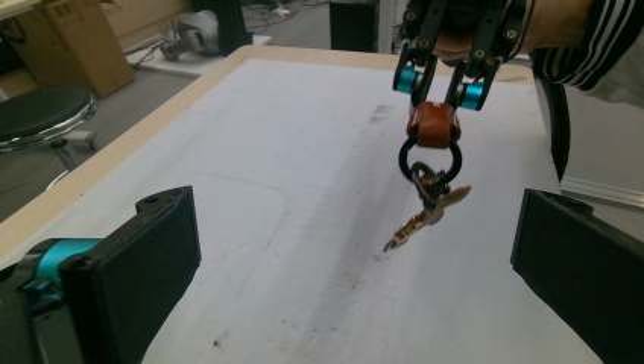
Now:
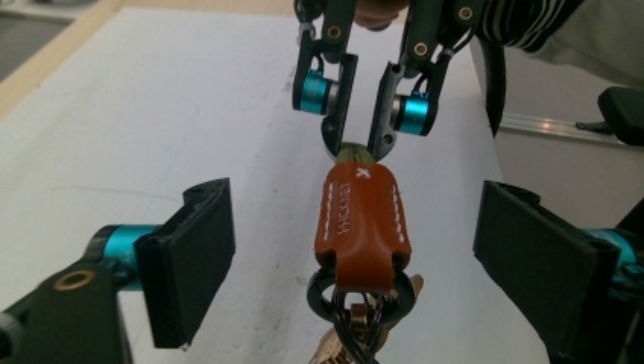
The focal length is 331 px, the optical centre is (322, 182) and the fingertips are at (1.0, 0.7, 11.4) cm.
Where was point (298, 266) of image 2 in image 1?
[374, 248]
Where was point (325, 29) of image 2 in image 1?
[418, 41]
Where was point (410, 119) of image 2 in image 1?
[469, 97]
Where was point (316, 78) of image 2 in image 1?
[409, 70]
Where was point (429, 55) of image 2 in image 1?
[485, 57]
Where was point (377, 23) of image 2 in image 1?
[452, 56]
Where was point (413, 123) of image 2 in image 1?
[471, 100]
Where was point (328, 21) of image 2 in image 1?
[421, 37]
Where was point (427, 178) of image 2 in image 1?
[490, 194]
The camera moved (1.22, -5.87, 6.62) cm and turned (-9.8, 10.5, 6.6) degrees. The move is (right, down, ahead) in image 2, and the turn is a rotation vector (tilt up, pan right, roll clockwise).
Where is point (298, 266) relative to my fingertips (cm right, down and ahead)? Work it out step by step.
In image 1: (374, 248)
Lens distortion: small
With the camera's turn undone = (374, 248) rotated by (9.8, -10.5, -6.6) degrees = (316, 187)
Parallax in y = 187 - 266 = -79 px
Pixels from centre = 187 - 182 = 5 px
Depth = (focal length · move down - pixels from centre · move ahead) / parallax = (331 · (-5.87) - 5 · 6.62) / (-79) = (-1942.97 - 33.1) / (-79) = -1976.07 / (-79) = 25.0 cm
Right of the camera = (x - centre x) · depth / focal length = (298 - 322) · 25.0 / 331 = -1.8 cm
Down from the camera = (y - centre y) · depth / focal length = (266 - 182) · 25.0 / 331 = 6.3 cm
From the fingertips = (right, down, depth) - fingertips = (-1.8, 6.3, 25.0) - (1.0, 0.7, 11.4) = (-2.8, 5.6, 13.6) cm
Between the fingers? no
